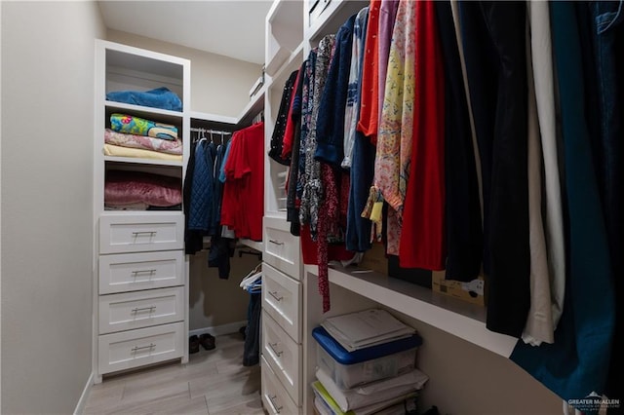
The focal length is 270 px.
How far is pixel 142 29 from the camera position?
6.90ft

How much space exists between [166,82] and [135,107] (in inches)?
21.5

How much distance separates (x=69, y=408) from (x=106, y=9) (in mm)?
2409

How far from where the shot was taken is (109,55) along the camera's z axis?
1836 mm

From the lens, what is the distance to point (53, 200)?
1.04 m

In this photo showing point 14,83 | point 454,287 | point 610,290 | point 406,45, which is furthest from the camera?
point 14,83

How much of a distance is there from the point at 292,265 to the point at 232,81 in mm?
2131

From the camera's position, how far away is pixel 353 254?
975 millimetres

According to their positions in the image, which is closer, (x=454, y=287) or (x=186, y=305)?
(x=454, y=287)

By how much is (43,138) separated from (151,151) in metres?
0.90

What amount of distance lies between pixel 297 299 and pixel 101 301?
1426 millimetres

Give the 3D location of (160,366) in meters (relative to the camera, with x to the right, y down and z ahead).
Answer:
(-1.05, 1.11, 1.87)

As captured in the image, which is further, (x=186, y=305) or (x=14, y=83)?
(x=186, y=305)

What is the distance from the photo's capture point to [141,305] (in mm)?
1791

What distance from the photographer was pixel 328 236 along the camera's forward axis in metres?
0.82

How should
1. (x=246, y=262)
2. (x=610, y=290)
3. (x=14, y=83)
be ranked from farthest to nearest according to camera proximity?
(x=246, y=262) → (x=14, y=83) → (x=610, y=290)

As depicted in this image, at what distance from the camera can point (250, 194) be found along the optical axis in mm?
1659

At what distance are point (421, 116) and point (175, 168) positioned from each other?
2089mm

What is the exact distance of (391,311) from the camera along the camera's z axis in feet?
3.75

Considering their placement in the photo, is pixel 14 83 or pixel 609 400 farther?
pixel 14 83

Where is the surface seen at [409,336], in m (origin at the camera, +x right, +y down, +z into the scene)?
(0.37, 0.49, 1.02)

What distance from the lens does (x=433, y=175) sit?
1.55 ft

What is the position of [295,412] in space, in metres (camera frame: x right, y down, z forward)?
(-0.06, 0.81, 1.06)
